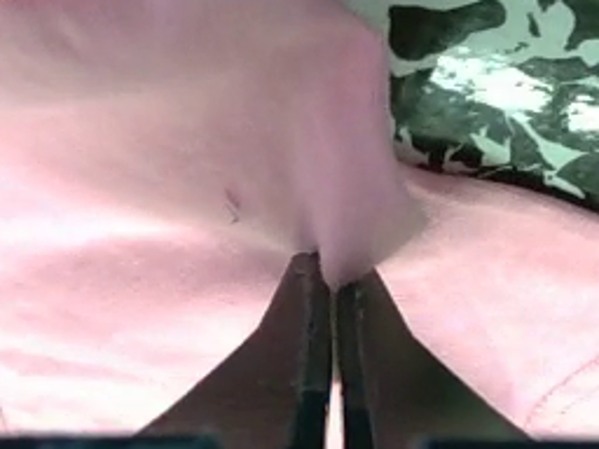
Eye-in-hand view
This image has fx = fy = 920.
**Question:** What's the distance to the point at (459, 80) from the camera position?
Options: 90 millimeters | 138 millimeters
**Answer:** 138 millimeters

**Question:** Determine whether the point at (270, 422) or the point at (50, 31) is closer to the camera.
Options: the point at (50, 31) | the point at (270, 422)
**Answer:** the point at (270, 422)

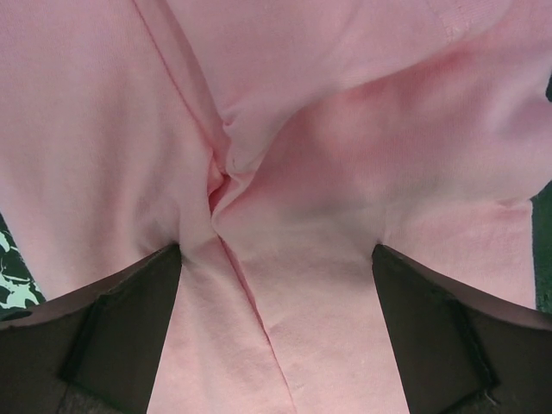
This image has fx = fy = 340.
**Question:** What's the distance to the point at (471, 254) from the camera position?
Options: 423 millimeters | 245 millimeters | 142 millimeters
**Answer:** 142 millimeters

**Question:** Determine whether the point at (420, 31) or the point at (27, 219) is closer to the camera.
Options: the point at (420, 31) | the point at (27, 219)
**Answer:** the point at (420, 31)

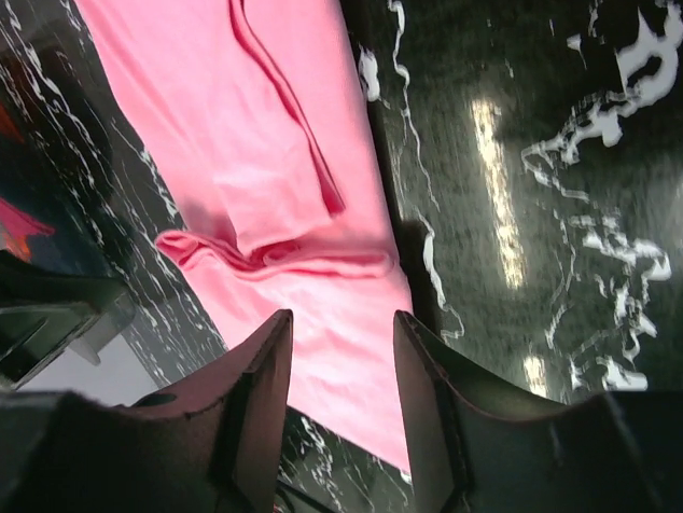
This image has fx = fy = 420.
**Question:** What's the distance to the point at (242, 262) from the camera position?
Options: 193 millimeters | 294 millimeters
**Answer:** 294 millimeters

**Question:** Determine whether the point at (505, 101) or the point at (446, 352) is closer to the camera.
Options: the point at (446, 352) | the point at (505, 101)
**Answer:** the point at (446, 352)

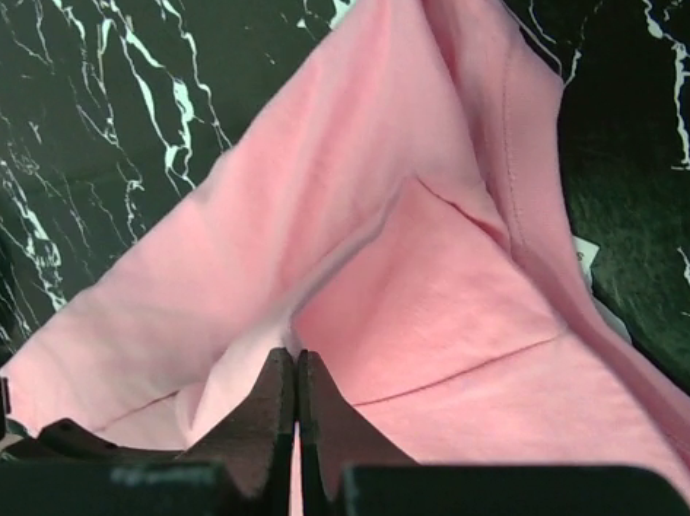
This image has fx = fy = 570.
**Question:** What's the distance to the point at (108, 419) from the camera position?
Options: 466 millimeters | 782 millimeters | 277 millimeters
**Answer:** 466 millimeters

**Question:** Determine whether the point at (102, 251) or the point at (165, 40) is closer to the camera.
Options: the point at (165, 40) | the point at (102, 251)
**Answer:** the point at (165, 40)

